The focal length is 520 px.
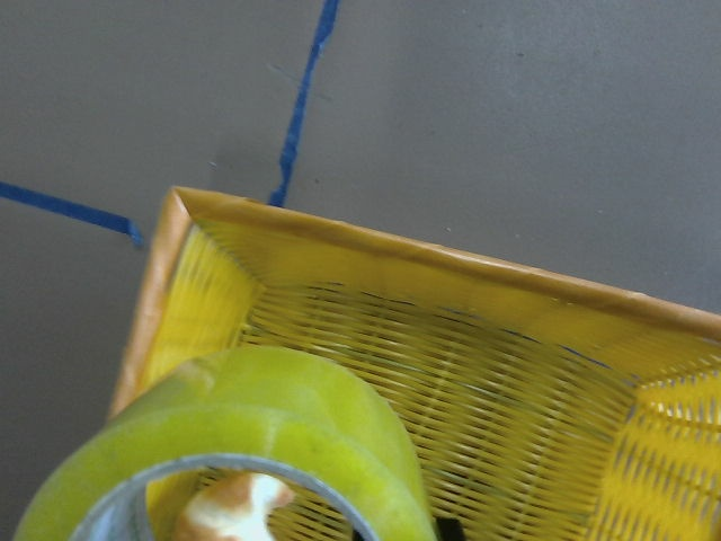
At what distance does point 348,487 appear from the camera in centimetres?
11.2

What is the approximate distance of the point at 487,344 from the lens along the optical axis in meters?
0.31

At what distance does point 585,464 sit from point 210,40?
366 millimetres

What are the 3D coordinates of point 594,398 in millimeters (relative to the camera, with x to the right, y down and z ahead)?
(134, 75, 300)

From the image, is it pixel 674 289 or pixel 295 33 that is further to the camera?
pixel 295 33

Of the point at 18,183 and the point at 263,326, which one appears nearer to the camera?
the point at 263,326

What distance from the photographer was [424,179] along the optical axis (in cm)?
33.2

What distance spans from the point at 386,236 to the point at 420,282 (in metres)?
0.05

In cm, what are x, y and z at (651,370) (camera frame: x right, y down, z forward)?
(16.1, 5.6, 28.8)

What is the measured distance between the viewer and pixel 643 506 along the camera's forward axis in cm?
28.1

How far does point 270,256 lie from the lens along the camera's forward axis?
289 mm

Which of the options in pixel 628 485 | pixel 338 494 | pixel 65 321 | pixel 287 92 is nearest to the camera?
pixel 338 494

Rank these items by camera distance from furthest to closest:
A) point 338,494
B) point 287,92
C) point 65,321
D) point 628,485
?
point 65,321
point 287,92
point 628,485
point 338,494

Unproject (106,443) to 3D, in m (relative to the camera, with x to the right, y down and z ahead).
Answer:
(-0.056, 0.039, 0.115)

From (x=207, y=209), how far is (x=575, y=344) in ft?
0.70

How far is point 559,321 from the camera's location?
0.934 ft

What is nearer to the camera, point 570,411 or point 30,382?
point 570,411

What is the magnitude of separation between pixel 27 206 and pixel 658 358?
1.407ft

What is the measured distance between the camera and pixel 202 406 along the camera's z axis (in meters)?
0.12

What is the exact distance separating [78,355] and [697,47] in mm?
450

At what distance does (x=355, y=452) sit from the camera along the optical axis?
116 millimetres

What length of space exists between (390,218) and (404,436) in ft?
0.64

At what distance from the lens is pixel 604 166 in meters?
0.31
